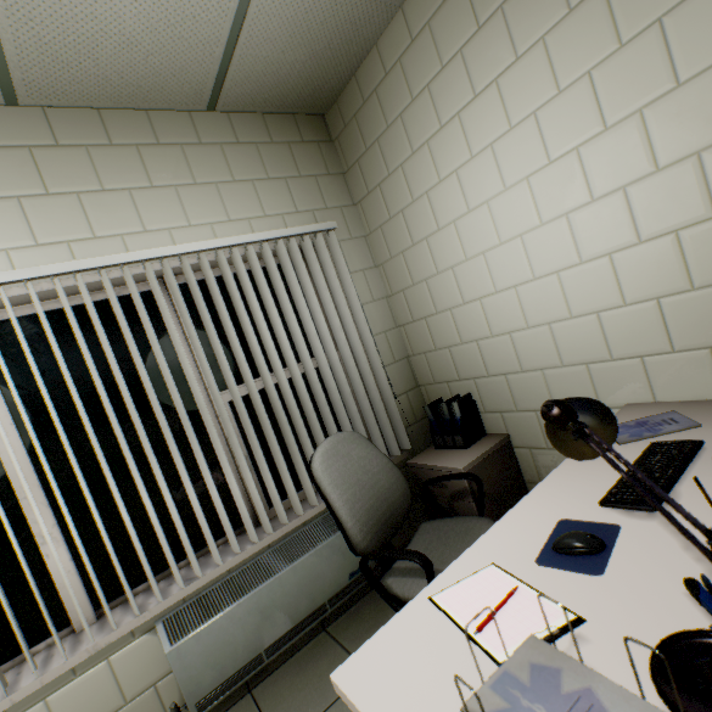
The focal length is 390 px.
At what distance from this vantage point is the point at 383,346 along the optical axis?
2983mm

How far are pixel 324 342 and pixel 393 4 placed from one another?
1.94m

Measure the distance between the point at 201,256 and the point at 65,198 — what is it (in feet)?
2.30

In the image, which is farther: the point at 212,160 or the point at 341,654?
the point at 212,160

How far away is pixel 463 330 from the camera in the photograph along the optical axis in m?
2.60

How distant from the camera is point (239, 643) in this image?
2.01m

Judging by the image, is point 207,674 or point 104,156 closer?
point 207,674

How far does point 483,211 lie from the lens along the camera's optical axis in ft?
7.30

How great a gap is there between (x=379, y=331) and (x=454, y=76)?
160 centimetres

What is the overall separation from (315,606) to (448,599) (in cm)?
154

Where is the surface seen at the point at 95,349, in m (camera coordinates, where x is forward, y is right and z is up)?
(2.14, -1.44, 0.03)

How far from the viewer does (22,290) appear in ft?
6.10

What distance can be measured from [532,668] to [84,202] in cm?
262

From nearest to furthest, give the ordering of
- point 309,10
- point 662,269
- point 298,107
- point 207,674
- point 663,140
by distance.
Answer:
1. point 663,140
2. point 662,269
3. point 207,674
4. point 309,10
5. point 298,107

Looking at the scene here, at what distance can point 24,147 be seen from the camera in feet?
6.48

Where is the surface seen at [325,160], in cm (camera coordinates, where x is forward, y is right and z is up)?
(296, -23, 146)

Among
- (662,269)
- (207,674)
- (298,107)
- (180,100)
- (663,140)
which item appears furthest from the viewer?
(298,107)

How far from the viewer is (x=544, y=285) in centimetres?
208

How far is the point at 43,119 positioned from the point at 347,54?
174 cm

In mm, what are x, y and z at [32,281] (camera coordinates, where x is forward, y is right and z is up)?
(1845, -1533, 349)

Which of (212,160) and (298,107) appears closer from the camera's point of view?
(212,160)

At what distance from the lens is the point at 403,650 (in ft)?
3.08

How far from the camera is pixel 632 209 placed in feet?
5.53
